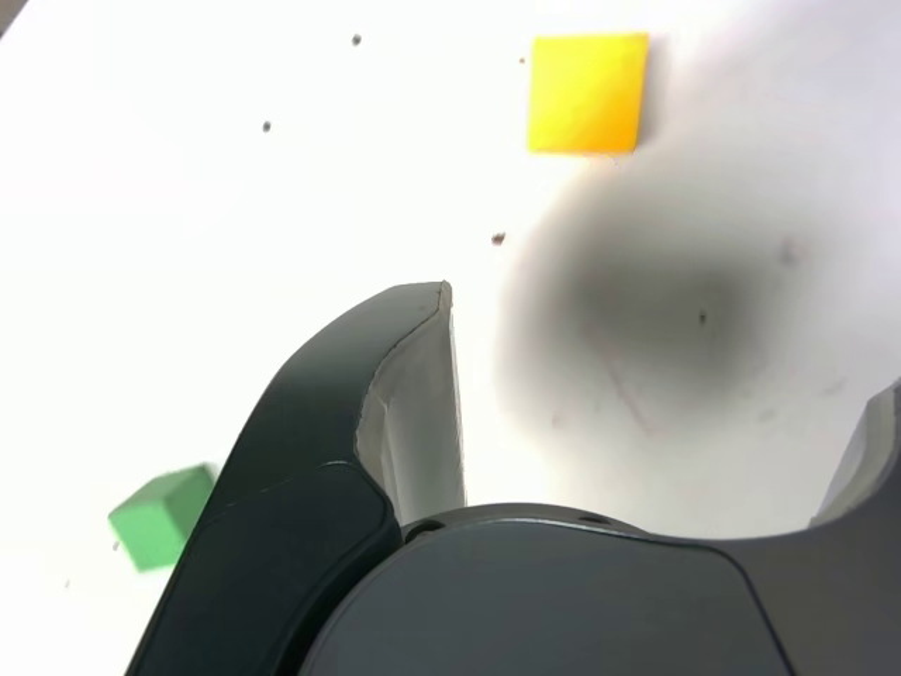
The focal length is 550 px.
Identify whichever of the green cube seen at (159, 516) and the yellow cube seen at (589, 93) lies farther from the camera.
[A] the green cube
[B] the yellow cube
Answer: A
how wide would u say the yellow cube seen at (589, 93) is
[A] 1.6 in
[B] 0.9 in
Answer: A
